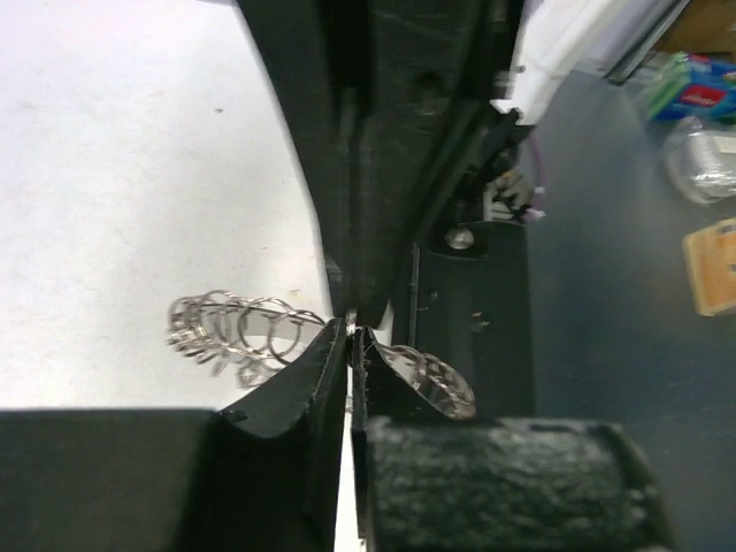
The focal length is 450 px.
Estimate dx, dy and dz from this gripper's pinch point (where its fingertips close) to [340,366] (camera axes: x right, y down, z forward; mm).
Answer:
(-1, 3, -41)

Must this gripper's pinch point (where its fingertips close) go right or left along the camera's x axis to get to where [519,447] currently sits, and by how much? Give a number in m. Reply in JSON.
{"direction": "right", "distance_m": 0.016}

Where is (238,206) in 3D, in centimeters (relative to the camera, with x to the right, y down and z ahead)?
(-14.4, -8.5, 51.3)

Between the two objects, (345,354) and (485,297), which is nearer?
(345,354)

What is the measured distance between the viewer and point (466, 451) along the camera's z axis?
3.2cm

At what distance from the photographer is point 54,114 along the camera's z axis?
523mm

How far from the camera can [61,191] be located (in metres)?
0.486

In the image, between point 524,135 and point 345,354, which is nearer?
point 345,354

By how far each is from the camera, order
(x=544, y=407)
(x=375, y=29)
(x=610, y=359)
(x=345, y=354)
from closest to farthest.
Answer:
1. (x=375, y=29)
2. (x=345, y=354)
3. (x=544, y=407)
4. (x=610, y=359)

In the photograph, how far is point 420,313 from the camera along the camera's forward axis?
498 mm

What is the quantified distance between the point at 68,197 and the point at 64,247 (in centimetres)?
6.2

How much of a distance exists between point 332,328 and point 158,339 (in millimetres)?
366

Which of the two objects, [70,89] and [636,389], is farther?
[70,89]

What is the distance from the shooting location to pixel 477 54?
11.7 cm

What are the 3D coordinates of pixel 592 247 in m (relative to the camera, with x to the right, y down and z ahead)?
(0.288, -0.042, 0.569)

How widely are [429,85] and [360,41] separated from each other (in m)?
0.023

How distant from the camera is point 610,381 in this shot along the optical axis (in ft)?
1.645

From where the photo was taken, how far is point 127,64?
1.859ft

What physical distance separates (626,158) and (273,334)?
55.0 centimetres

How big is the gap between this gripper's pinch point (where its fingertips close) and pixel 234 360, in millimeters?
321

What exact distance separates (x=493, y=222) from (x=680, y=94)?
34.6cm

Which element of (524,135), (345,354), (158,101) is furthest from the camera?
(158,101)

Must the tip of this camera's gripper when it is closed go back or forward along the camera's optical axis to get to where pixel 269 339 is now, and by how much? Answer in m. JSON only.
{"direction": "forward", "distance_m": 0.293}

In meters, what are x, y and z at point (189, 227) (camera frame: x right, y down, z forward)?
(-0.193, -0.059, 0.494)

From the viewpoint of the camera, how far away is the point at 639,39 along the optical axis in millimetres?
636

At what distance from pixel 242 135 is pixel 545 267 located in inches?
15.89

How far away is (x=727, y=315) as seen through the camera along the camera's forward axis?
0.559 metres
